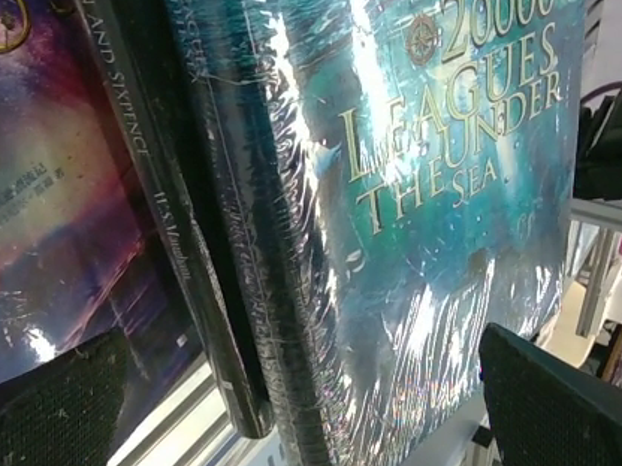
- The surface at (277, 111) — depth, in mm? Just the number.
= 131
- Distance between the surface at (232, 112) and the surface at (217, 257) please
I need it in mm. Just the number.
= 53
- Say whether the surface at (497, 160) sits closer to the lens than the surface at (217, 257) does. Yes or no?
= no
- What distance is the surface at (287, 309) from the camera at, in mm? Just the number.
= 158
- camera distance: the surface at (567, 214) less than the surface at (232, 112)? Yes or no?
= no
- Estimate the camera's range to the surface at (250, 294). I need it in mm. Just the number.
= 161
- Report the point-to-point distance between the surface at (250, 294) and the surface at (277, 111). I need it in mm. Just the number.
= 54
